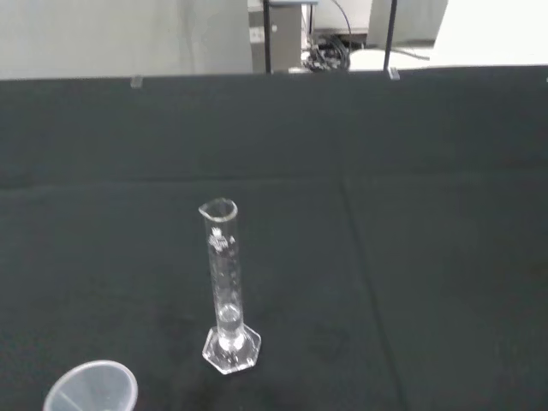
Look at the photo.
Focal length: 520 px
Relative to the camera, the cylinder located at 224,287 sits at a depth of 473 mm.
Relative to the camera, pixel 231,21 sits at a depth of 1798 mm.
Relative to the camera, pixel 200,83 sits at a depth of 999 mm.
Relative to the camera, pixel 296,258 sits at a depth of 652 mm.
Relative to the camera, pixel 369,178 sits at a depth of 776 mm.
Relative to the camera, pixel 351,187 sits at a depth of 760 mm.
